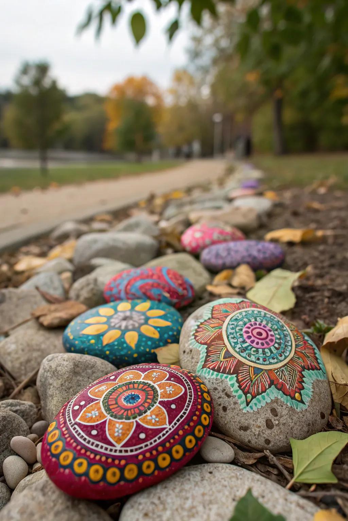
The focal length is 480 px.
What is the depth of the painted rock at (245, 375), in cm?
36.4
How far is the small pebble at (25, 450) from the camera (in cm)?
35.3
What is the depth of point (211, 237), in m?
0.682
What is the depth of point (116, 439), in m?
0.317
